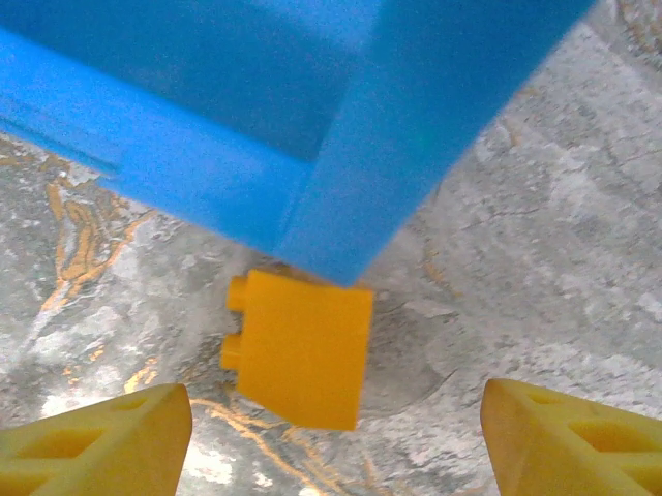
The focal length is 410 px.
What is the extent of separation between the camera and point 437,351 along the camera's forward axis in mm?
121

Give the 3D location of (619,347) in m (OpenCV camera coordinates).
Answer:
(0.090, 0.031, 0.125)

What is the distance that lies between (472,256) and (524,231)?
0.018 metres

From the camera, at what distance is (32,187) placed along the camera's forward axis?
110 millimetres

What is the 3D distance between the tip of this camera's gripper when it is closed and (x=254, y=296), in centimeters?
3.1

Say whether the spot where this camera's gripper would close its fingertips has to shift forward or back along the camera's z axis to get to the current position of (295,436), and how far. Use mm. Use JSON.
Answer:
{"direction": "forward", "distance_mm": 26}

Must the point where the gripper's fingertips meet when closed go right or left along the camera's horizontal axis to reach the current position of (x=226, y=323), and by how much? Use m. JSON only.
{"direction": "left", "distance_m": 0.032}

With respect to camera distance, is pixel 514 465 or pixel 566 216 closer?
pixel 514 465

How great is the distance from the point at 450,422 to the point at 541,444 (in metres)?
0.057

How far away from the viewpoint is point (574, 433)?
6.6cm

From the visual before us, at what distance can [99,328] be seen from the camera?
114 millimetres

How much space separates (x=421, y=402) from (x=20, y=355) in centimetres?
11.6

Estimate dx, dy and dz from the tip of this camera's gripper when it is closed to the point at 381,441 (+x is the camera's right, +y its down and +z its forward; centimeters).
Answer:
(1.4, 2.3, 2.8)

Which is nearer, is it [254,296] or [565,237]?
[254,296]

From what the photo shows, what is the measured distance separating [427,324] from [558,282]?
0.042 meters

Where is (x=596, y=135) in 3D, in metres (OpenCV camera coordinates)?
(0.080, -0.034, 0.121)

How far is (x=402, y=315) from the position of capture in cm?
11.9

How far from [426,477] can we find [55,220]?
132mm

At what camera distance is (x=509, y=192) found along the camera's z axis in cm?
12.0

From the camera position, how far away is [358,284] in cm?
11.8

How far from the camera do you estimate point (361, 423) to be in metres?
0.120

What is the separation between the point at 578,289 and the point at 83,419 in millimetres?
132

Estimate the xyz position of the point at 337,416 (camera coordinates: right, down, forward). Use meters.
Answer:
(0.001, 0.037, 0.089)

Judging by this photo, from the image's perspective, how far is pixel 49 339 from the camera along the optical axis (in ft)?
0.370

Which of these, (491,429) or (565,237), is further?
(565,237)
